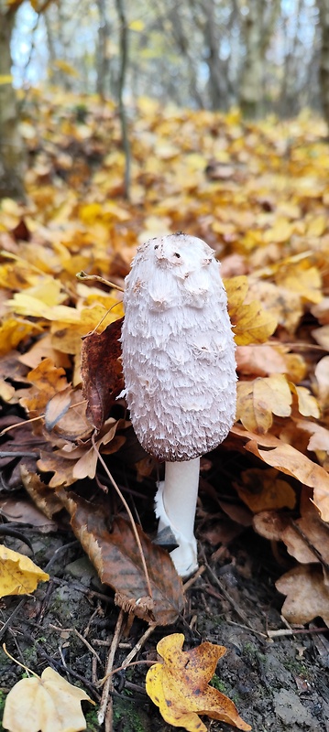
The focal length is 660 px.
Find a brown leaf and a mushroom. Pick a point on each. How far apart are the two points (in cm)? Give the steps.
Brown leaf: at (126, 558), depth ≈ 33.0 cm
Mushroom: at (179, 371), depth ≈ 28.8 cm
Difference in the image plane ≈ 9.8 cm
Depth difference = 33.0 − 28.8 = 4.2 cm
Straight-line distance = √(difference in the image plane² + depth difference²) = √(9.8² + 4.2²) = 10.7 cm
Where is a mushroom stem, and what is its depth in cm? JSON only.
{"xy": [180, 511], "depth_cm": 34.3}
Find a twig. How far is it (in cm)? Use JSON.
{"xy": [128, 513], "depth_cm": 33.6}
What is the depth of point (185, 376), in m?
0.289
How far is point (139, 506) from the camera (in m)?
0.369
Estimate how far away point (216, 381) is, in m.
0.296
